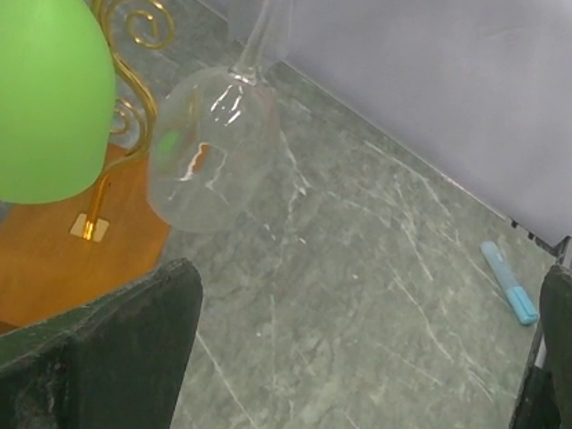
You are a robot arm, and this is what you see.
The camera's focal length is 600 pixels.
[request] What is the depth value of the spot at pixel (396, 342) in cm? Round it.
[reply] approx. 59 cm
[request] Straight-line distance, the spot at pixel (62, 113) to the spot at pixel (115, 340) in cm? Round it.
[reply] approx. 23 cm
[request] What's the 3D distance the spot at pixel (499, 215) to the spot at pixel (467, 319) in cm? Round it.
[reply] approx. 21 cm
